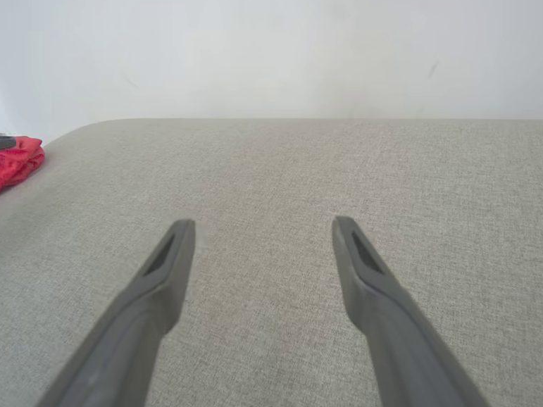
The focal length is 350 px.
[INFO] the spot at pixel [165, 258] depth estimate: 3.7 inches
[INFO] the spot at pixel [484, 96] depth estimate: 17.7 inches
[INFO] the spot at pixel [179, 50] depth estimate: 24.1 inches
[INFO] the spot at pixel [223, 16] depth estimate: 21.3 inches
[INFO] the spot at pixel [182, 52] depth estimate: 24.2 inches
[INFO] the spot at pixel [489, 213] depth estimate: 8.6 inches
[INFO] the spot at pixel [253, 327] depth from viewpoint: 7.6 inches
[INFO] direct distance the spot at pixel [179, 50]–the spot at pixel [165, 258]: 23.8 inches
